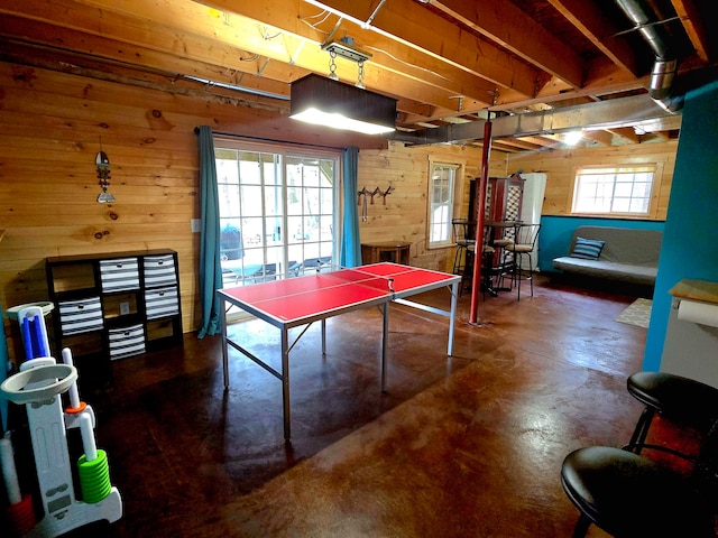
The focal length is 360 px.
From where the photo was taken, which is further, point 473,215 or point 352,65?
point 473,215

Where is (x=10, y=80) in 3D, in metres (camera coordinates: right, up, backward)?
(-2.60, 1.41, -2.71)

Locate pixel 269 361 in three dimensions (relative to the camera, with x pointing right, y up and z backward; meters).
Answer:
(-0.79, -0.82, -3.23)

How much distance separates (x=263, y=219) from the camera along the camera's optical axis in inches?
170

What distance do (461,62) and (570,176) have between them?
18.0 ft

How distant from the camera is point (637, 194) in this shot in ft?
20.9

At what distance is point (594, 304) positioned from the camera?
17.3 feet

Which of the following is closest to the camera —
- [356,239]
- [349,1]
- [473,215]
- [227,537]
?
[227,537]

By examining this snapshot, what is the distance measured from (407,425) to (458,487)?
54 cm

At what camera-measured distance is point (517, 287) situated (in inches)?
243

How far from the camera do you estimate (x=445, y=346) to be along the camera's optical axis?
3.65 m

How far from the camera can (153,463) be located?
2.00 m

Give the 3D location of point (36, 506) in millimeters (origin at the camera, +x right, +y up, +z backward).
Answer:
(-1345, -989, -1516)

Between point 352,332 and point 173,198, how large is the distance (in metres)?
2.30

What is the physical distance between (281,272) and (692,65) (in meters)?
4.16

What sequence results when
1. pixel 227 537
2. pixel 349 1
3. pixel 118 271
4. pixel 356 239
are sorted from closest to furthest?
pixel 227 537 → pixel 349 1 → pixel 118 271 → pixel 356 239

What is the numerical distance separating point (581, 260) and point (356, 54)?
577 cm

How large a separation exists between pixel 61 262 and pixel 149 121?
1463 millimetres

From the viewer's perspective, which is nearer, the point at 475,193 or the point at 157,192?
the point at 157,192

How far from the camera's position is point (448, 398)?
106 inches

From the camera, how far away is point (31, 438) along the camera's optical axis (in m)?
1.41

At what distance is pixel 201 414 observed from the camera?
2.45 metres
